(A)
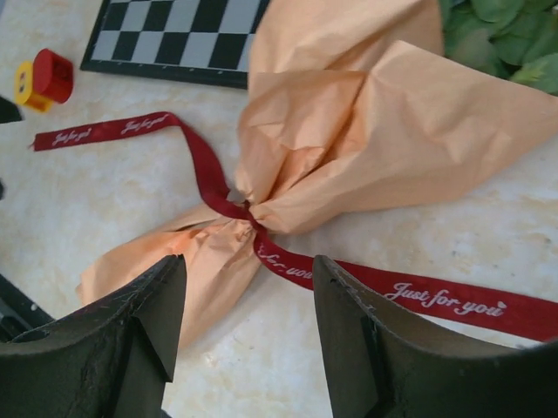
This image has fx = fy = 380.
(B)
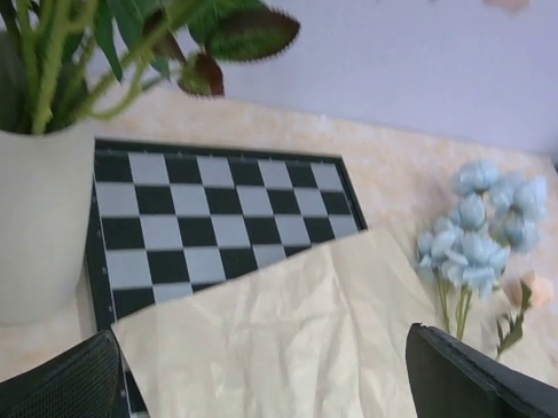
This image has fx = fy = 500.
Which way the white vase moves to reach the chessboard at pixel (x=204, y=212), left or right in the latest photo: right.
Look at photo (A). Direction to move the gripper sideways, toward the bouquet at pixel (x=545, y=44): right.
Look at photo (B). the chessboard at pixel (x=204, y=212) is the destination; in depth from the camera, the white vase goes farther
